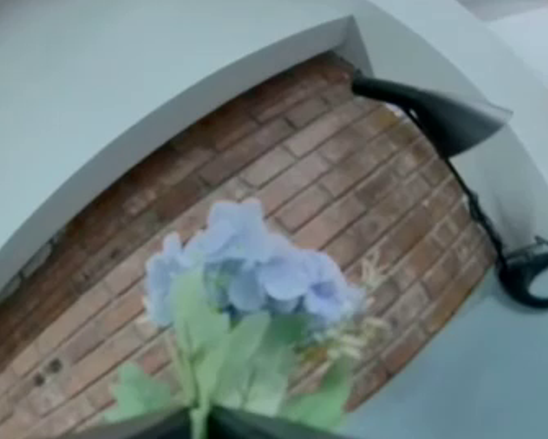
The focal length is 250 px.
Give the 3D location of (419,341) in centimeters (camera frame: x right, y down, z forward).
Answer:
(31.8, 23.0, 46.3)

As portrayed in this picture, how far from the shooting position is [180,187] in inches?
19.80

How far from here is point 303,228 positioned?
50.6 centimetres

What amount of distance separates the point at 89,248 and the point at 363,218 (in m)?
0.592

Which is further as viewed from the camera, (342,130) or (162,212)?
(342,130)

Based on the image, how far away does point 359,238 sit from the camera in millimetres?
516

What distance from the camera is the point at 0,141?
1.172 ft

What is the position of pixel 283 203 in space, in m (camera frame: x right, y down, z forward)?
(0.020, -0.032, 0.520)

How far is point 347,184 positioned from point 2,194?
0.726 metres

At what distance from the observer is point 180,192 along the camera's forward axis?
49.9 centimetres

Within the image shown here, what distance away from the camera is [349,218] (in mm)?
528

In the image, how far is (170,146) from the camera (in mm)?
533

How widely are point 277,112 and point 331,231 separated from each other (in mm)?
306

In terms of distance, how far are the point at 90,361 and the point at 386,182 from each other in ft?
2.477

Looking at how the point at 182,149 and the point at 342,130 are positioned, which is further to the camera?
the point at 342,130

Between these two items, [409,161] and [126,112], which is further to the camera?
[409,161]

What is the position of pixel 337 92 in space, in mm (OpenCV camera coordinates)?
(171, -325, 647)

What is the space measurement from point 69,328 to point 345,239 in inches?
24.35

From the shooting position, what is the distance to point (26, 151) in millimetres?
353

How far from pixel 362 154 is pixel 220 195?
1.101ft

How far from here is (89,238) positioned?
437mm
